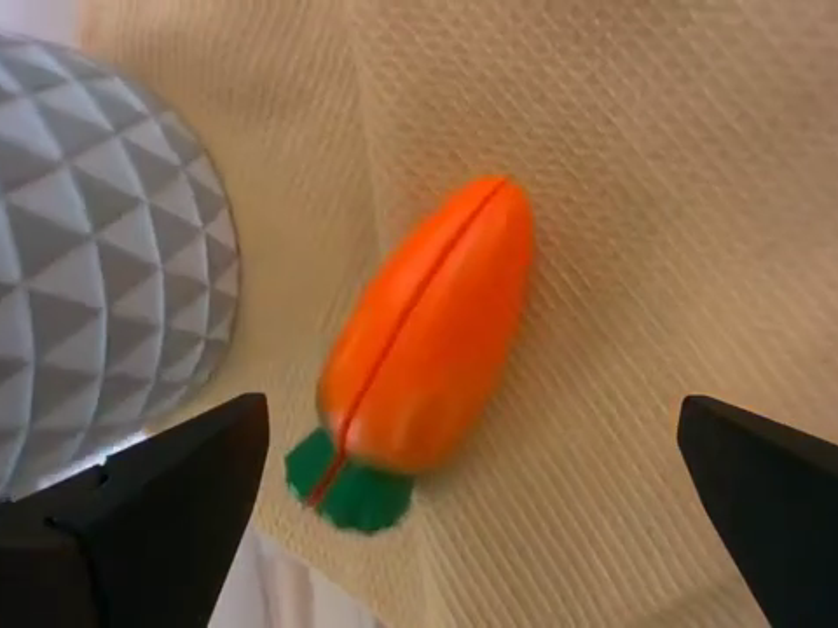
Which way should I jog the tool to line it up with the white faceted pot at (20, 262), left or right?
That's left.
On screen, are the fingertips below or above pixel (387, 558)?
The fingertips appear above pixel (387, 558) in the camera image.
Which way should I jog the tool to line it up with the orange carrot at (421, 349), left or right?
That's left.
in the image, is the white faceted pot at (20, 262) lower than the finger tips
No.
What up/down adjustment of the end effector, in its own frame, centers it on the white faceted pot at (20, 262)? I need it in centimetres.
You'd move 2.8 centimetres up.
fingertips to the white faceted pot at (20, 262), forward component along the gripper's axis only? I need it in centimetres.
1.2 centimetres or so.
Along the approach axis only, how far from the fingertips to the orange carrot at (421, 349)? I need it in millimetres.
Around 26 millimetres forward.
